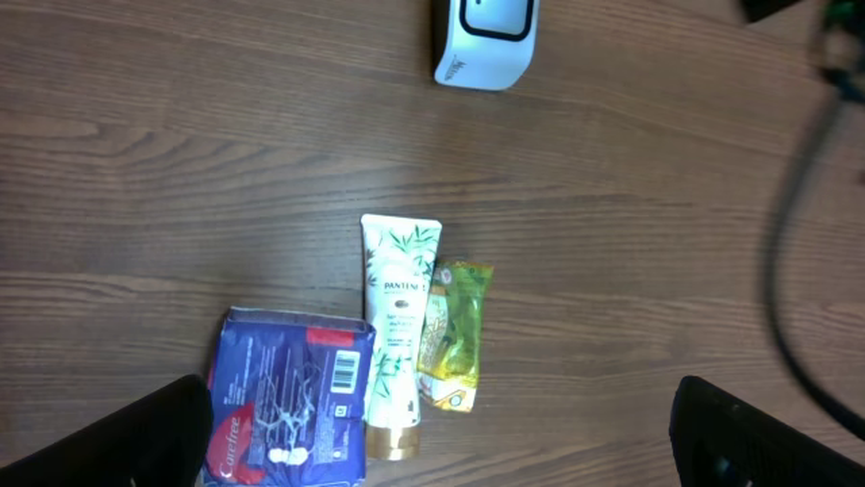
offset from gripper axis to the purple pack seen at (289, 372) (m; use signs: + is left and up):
[+0.111, -0.163]
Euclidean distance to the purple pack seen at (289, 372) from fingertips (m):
0.271
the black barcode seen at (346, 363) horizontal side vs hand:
left
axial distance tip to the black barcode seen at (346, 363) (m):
0.202
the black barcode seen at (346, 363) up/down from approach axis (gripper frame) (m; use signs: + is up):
-0.166
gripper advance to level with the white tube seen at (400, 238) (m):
0.302
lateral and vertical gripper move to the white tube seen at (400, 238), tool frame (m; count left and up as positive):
[+0.032, -0.104]
